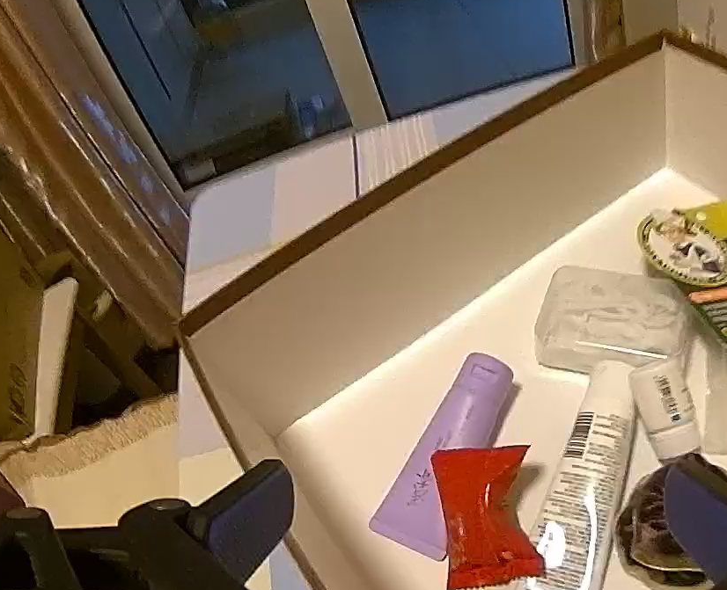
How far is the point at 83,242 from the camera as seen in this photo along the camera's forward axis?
1.401 metres

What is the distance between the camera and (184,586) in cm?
7.5

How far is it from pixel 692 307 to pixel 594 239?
10.4cm

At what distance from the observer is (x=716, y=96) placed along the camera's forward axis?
1.159ft

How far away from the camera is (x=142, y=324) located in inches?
60.22

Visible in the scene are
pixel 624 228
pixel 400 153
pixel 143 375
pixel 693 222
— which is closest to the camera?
pixel 693 222

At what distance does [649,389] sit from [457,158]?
0.158 metres

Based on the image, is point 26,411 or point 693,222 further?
point 26,411

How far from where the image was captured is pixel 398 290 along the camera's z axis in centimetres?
38.0

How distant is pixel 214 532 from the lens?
0.327 feet

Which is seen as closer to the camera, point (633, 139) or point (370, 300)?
point (370, 300)

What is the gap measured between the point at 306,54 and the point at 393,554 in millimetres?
2229

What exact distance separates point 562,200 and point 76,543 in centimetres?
37.4

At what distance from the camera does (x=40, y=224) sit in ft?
4.342

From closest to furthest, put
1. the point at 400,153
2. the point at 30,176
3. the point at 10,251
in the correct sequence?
1. the point at 400,153
2. the point at 10,251
3. the point at 30,176

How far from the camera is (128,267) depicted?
4.954 feet

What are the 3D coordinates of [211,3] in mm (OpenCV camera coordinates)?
(-716, -1282, 2673)

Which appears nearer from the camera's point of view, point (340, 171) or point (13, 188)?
point (340, 171)

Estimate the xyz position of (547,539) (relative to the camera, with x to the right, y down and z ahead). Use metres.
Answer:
(0.086, 0.118, 0.292)

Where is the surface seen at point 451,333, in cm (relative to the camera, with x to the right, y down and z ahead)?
(5.5, 2.4, 40.7)

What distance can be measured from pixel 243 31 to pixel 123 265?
1628 millimetres

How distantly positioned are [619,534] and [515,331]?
14.7cm

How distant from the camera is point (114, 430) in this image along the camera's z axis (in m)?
0.835
